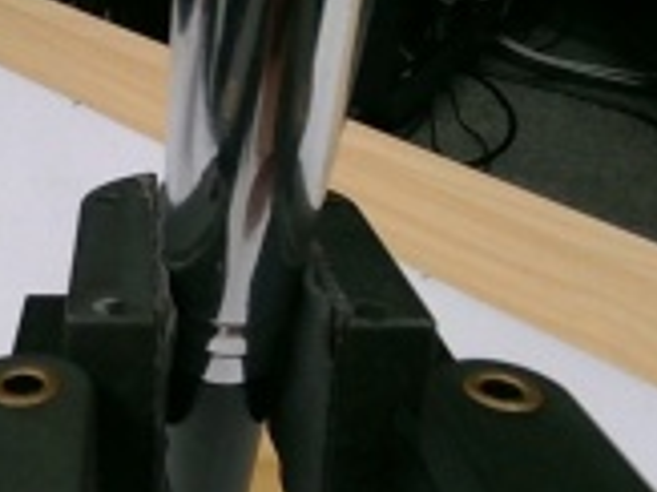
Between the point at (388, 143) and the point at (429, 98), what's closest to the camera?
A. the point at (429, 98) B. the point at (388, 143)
B. the point at (388, 143)

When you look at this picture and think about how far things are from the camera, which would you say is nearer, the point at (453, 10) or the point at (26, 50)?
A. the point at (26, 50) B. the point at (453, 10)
A. the point at (26, 50)

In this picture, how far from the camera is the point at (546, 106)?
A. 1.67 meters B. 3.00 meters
A. 1.67 meters

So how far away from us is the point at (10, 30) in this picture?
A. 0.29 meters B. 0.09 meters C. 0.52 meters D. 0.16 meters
C. 0.52 meters

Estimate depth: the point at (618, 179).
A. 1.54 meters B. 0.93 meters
A. 1.54 meters

